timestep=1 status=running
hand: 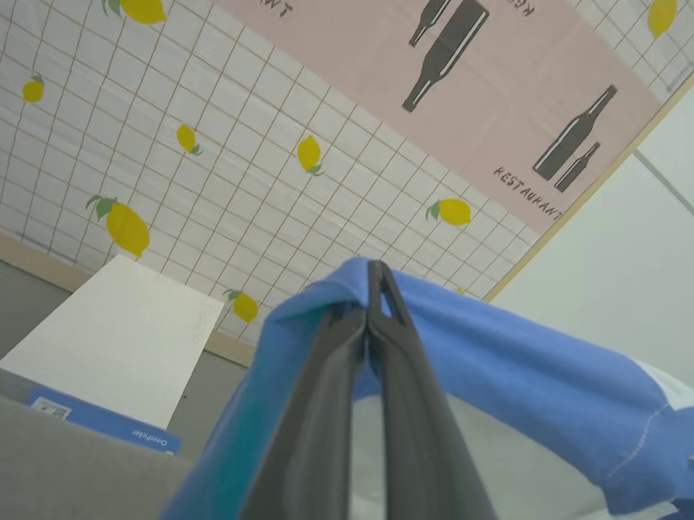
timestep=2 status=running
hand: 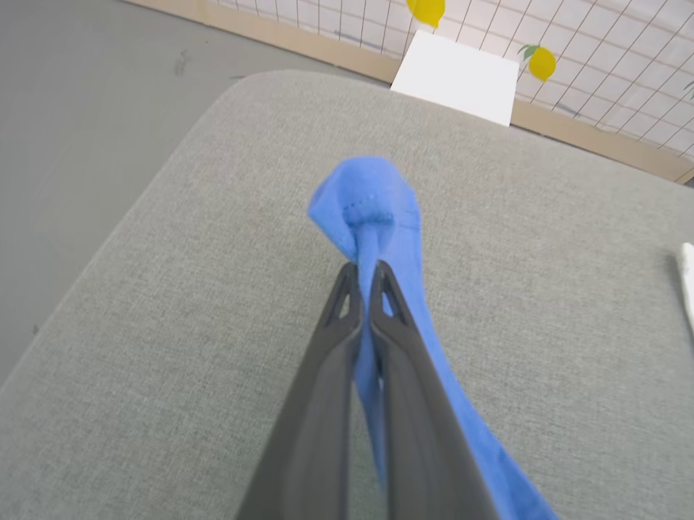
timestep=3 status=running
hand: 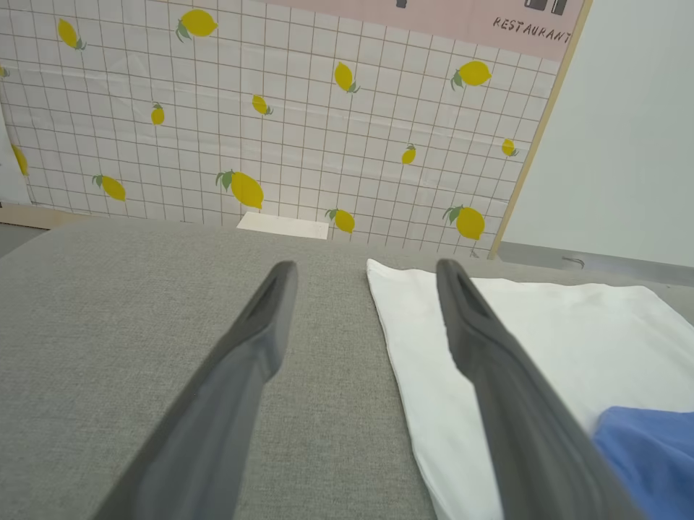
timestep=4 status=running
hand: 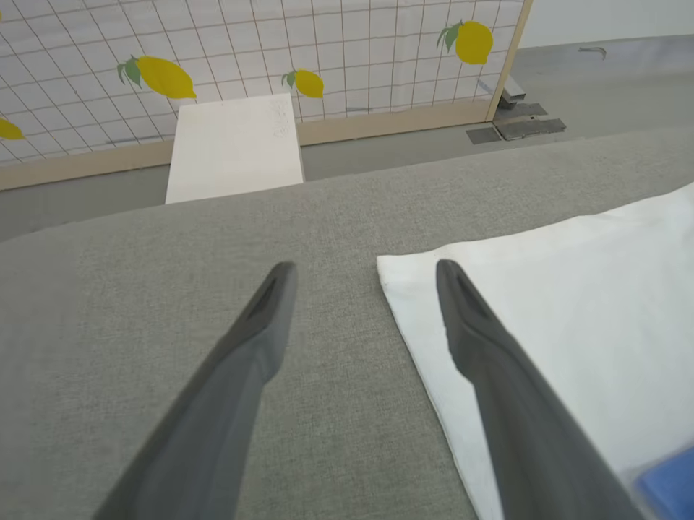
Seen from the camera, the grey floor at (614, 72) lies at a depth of 94.9 centimeters.
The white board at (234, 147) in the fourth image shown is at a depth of 60.9 centimeters.
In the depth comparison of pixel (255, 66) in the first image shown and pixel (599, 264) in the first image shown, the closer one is pixel (255, 66) in the first image shown.
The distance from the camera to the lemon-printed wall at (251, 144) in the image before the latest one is 82.4 centimeters.
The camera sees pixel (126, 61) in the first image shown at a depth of 50.4 centimeters.
